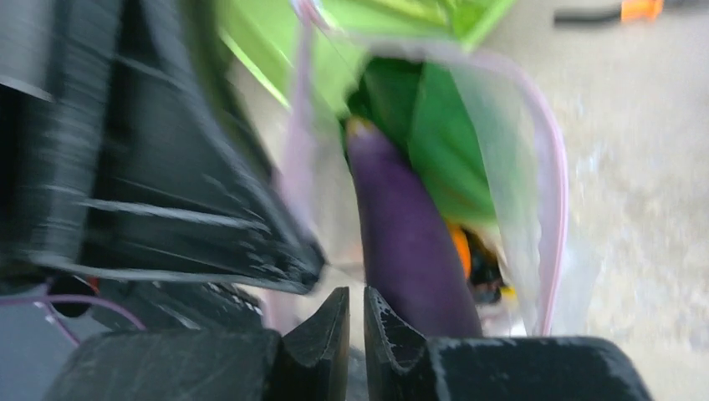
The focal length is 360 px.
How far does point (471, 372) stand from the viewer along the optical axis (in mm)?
31

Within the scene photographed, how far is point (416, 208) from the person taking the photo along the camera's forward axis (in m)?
0.170

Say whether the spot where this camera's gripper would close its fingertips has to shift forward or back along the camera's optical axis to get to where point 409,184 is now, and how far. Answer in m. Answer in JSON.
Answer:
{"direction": "forward", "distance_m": 0.034}

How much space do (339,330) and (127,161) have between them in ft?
0.251

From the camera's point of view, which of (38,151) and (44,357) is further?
(44,357)

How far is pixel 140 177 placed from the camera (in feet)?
0.345

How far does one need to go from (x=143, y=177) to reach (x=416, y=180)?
122mm

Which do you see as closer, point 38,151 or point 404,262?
point 38,151

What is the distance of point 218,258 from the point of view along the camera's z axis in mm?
123

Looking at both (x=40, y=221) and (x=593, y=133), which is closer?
(x=40, y=221)

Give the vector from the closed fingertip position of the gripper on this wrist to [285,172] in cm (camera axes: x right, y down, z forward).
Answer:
(-2.4, -4.7, -2.0)

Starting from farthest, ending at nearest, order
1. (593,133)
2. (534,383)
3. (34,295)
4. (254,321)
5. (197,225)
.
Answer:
(34,295) → (254,321) → (593,133) → (197,225) → (534,383)

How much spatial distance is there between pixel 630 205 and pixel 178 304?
0.554m

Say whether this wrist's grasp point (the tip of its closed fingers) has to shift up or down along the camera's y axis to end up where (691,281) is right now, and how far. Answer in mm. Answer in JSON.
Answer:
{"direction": "down", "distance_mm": 42}

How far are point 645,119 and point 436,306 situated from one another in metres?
0.369

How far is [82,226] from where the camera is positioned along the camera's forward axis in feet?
0.328

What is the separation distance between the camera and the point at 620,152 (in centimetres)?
37.3

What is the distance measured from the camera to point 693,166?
0.359 meters

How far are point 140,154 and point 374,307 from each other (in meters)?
0.082

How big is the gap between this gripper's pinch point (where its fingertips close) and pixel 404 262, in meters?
0.024

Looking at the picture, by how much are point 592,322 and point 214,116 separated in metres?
0.430

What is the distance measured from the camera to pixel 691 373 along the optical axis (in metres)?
0.363

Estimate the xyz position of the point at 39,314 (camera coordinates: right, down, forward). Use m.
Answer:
(-0.478, 0.163, 0.534)

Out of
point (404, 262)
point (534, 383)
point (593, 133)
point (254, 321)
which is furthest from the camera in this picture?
point (254, 321)

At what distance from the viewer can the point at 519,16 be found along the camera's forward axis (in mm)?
391

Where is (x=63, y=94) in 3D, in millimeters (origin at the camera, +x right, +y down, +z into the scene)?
(-69, -26, 83)

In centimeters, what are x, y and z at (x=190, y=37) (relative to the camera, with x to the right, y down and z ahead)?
(-4.2, -4.2, 8.9)
